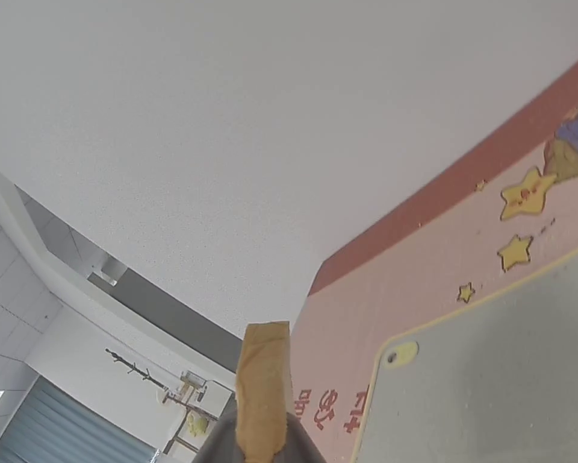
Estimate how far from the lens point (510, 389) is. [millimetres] 169 mm
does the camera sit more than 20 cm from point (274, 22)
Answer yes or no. yes
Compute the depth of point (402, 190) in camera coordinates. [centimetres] 51.5 cm
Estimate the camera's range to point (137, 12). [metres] 0.437 m
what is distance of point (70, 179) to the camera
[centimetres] 98.0 cm
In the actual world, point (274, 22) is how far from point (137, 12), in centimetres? 25.4 cm
